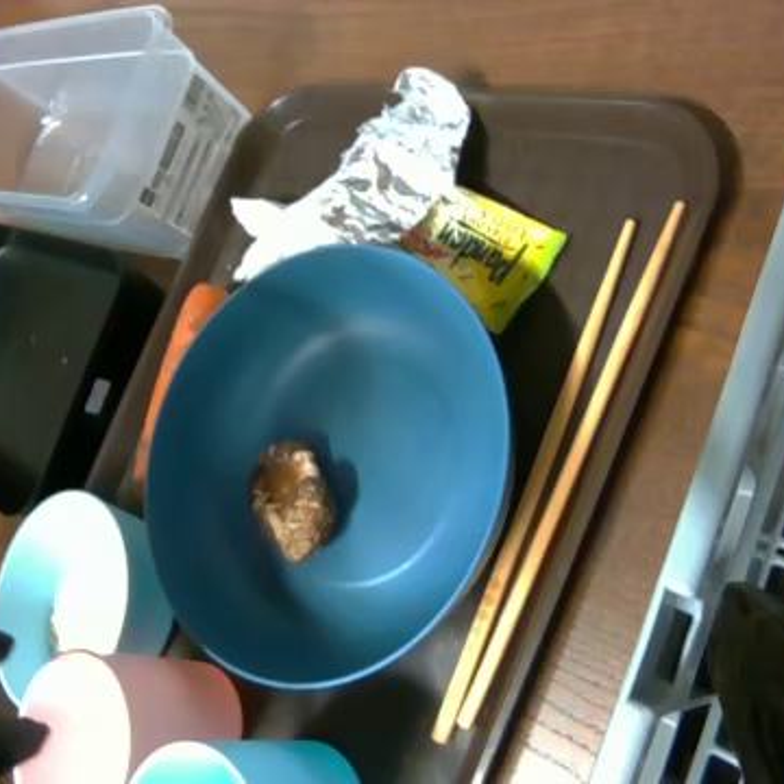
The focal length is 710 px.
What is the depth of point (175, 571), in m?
0.35
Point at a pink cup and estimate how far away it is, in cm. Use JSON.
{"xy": [118, 704], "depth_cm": 30.2}
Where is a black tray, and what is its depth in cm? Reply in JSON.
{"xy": [593, 162], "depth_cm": 33.4}
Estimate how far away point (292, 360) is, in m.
0.39
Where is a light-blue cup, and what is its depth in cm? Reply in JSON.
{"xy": [75, 562], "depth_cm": 42.9}
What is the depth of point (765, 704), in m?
0.08
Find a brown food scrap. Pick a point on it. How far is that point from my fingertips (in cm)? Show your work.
Where the fingertips would meet: pixel (355, 648), depth ≈ 9.5 cm
Brown food scrap: pixel (292, 504), depth ≈ 34.2 cm
Ahead = object depth − fingertip depth = 34.2 − 9.5 = 24.7 cm
Right of the fingertips ≈ -3.1 cm
Down from the fingertips ≈ 2.1 cm
Total distance = √(ahead² + right² + down²) = √(24.7² + (-3.1)² + 2.1²) = 25.0 cm
